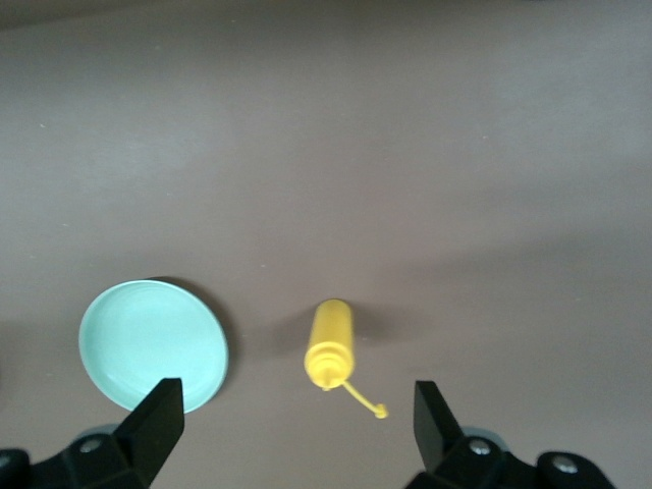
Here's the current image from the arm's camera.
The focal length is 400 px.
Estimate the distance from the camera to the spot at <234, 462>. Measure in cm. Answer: 58.2 centimeters
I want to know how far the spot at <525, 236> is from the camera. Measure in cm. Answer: 48.8 centimeters
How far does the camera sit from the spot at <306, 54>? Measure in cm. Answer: 45.8 centimeters
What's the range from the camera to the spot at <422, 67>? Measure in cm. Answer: 45.5 centimeters
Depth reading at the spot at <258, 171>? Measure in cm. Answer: 48.9 centimeters
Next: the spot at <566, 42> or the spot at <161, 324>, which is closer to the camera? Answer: the spot at <566, 42>
